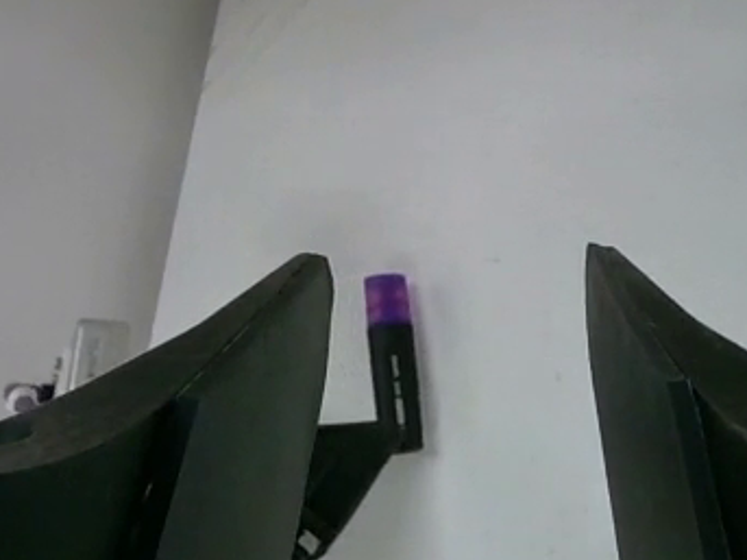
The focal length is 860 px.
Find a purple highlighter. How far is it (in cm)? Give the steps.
Pixel: (388, 297)
Opposite edges: (384, 276), (403, 452)
Size in the image = sqrt((403 - 384)**2 + (452 - 276)**2) = 177 px
Actual size ~ 10.1 cm
Distance from the camera = focal length * actual size / size in the image = 860 * 10.1 / 177 = 49.1 cm
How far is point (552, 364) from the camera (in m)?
0.452
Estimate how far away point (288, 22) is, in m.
0.725
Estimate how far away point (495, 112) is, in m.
0.527
